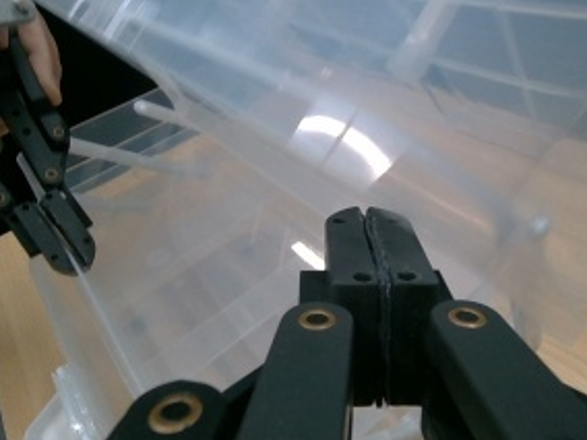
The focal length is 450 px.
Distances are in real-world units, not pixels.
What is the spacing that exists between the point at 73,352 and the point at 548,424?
28.8 cm

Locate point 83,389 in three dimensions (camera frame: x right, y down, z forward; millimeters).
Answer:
(-113, 92, 252)

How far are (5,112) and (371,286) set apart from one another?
218mm

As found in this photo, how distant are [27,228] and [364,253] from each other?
184mm

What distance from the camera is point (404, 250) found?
86 mm

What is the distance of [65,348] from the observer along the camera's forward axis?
0.913 ft

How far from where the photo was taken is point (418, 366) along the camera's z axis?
0.250ft

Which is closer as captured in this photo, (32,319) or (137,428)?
(137,428)

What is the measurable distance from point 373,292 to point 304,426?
32 millimetres

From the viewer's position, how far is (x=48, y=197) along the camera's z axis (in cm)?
23.5

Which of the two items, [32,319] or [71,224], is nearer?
[71,224]

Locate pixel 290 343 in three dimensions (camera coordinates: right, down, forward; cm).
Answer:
(0.0, 1.8, 6.4)

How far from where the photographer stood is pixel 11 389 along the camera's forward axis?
0.39 m

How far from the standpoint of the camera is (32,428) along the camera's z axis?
277 millimetres

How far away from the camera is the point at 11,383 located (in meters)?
0.39

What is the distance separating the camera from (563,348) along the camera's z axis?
12.17 inches

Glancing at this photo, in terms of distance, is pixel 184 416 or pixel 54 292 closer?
pixel 184 416
